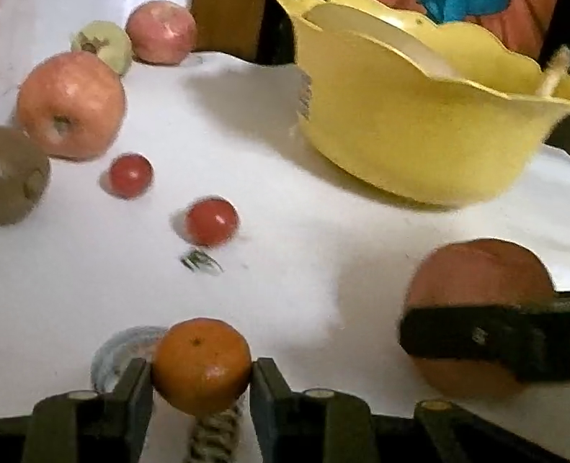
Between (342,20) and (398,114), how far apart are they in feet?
0.354

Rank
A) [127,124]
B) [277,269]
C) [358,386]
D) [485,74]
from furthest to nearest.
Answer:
[485,74] > [127,124] > [277,269] > [358,386]

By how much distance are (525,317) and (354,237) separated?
7.05 inches

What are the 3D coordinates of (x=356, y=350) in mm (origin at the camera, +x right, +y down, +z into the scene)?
(31, 50, 225)

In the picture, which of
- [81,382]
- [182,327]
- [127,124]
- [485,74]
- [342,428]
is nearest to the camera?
[342,428]

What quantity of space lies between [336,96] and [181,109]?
14.9 centimetres

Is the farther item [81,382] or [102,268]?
[102,268]

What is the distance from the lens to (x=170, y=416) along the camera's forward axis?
175mm

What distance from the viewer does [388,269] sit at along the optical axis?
0.280m

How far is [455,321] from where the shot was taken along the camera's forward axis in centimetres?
15.7

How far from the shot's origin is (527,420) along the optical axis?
20.9cm

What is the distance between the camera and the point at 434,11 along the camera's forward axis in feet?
2.864

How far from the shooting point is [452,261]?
19.6 cm

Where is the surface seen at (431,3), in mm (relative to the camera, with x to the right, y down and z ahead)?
(269, -397, 859)

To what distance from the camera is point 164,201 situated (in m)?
0.289

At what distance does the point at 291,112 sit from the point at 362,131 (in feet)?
0.466

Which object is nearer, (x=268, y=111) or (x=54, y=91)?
(x=54, y=91)

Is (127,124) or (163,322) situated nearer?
(163,322)

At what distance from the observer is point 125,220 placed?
26.5 centimetres

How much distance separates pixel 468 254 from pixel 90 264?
16.2cm

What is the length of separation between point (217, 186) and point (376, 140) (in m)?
0.097

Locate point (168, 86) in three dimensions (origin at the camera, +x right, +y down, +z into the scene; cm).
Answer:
(-9.7, -12.4, 43.8)

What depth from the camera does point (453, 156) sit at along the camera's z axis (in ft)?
0.972
